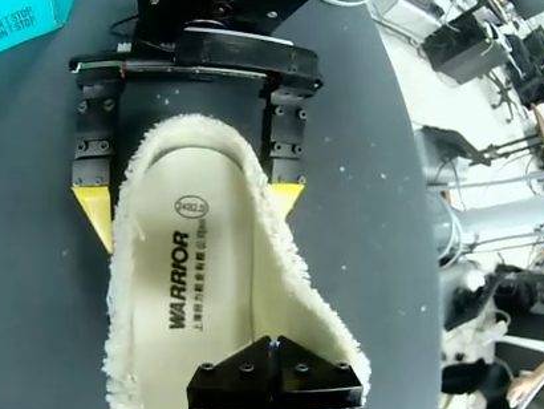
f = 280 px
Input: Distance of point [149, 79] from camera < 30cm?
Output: Yes
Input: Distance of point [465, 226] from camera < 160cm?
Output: Yes
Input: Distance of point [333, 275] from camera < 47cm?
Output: Yes
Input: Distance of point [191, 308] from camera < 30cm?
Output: Yes
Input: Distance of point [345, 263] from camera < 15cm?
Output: No
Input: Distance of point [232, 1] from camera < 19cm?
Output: Yes
